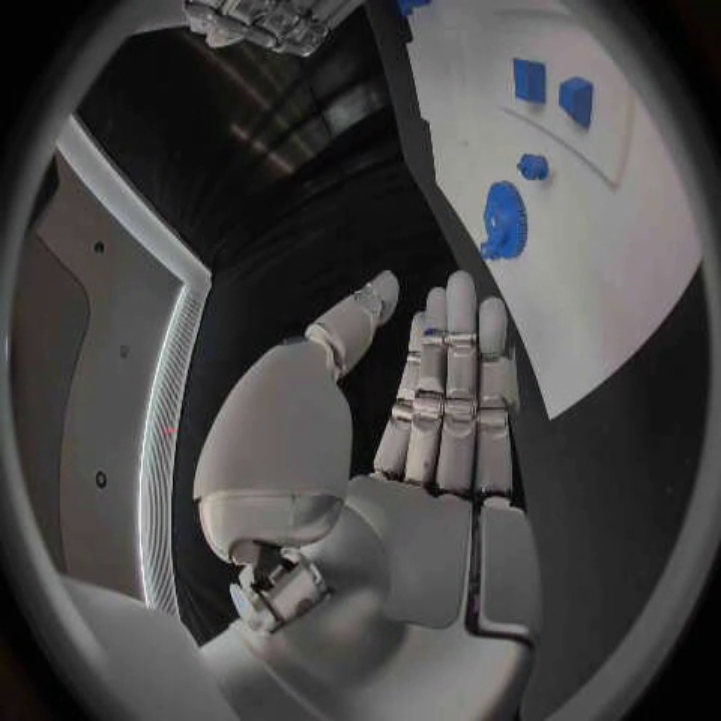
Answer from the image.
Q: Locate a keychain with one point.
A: I don't see the keychain anywhere in the frame.
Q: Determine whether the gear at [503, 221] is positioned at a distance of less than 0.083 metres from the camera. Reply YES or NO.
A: NO
